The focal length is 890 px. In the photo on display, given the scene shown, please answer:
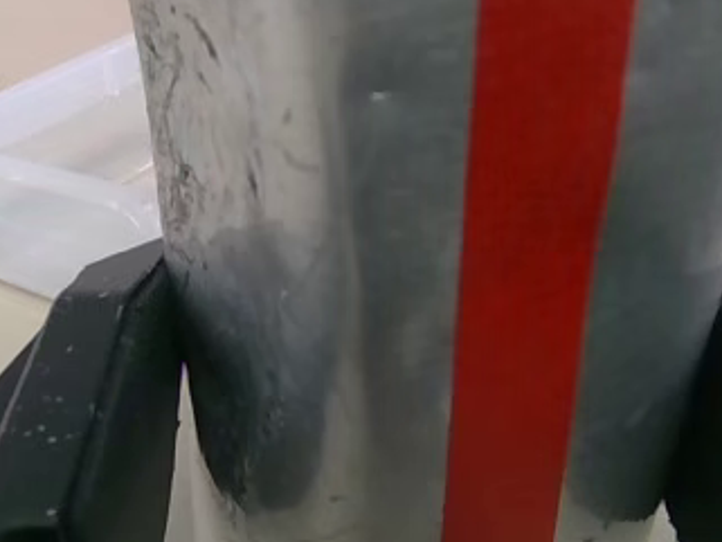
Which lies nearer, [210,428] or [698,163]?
[698,163]

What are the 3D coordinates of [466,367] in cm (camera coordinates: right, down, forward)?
(0.8, 0.7, 6.8)

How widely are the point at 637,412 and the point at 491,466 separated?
0.013 metres

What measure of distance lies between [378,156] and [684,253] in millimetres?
25

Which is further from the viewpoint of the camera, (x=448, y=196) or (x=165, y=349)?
(x=165, y=349)

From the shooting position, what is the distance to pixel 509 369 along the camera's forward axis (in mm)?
69

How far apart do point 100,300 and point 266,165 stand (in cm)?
2.5

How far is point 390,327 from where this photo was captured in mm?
67

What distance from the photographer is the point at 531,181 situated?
0.201 feet

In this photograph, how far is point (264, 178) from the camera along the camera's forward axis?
65mm

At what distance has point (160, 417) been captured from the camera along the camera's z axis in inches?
3.26

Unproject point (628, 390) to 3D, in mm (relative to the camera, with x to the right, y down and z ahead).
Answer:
(22, 10, 74)

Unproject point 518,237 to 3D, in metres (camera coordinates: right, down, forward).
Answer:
(0.011, -0.002, 0.063)

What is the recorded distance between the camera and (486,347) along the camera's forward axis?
2.66 inches

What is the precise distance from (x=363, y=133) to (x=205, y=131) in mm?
14

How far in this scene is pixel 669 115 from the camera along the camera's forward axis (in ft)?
0.200

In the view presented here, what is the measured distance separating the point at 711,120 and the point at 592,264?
13 millimetres

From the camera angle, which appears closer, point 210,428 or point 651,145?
point 651,145

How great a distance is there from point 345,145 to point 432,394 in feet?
0.070

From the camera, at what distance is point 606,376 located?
0.234 ft

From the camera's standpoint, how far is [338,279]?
0.216 ft
